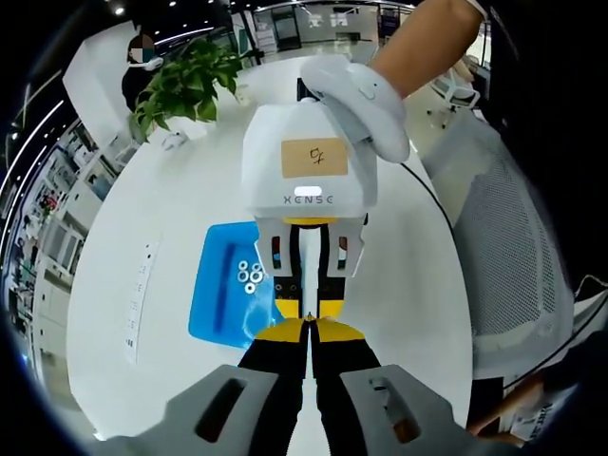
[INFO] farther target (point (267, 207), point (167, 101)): Point (167, 101).
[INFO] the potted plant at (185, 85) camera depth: 34.4 centimetres.
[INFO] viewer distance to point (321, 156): 7.3 centimetres.
